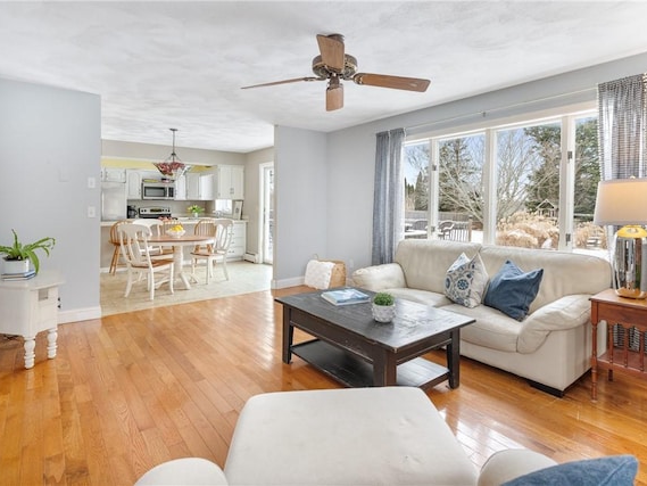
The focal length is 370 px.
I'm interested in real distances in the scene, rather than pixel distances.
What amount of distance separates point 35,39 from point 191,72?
1.10 metres

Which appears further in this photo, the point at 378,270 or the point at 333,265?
the point at 333,265

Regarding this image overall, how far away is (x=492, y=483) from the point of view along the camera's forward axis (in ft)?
3.16

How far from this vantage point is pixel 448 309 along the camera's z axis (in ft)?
9.90

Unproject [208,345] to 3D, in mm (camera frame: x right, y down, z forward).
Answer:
(-1012, 902, 3266)

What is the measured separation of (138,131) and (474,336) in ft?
18.8

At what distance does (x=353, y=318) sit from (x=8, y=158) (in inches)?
138

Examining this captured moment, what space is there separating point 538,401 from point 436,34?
254 centimetres

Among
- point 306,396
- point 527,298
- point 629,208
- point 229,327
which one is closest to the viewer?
point 306,396

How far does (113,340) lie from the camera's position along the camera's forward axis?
11.0ft

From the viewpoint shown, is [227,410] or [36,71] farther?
[36,71]

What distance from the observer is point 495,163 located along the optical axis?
380 centimetres

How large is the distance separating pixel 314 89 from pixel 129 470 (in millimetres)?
3394

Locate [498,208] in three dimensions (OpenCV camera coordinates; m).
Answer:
(1.81, -0.35, 3.80)

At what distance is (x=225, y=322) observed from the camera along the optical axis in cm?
389

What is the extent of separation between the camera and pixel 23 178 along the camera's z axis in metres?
3.53

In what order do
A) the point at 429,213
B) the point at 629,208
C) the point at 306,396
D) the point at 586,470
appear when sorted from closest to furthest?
the point at 586,470, the point at 306,396, the point at 629,208, the point at 429,213

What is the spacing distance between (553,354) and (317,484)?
201cm

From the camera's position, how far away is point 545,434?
78.8 inches

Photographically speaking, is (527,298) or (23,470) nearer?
(23,470)

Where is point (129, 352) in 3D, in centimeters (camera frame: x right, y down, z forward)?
(-162, 91, 310)

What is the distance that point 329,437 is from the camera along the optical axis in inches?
49.1

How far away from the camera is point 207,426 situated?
6.83 ft
